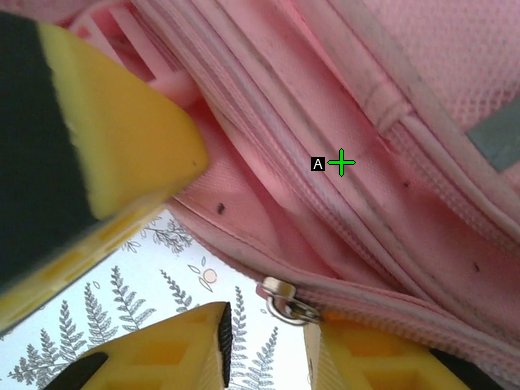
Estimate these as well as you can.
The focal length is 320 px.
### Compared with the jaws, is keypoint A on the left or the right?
Right.

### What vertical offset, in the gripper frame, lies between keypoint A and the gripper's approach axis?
Up: 4.6 cm.

